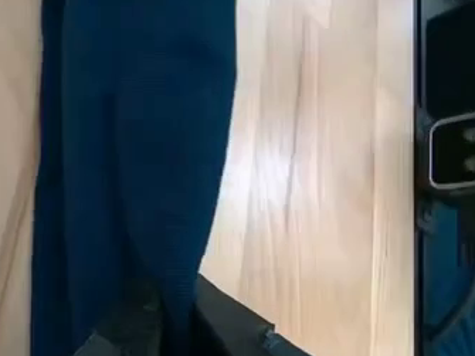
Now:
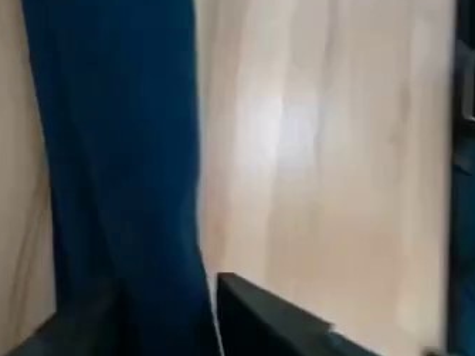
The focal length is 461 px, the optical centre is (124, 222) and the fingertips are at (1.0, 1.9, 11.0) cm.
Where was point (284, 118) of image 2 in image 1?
[253, 183]
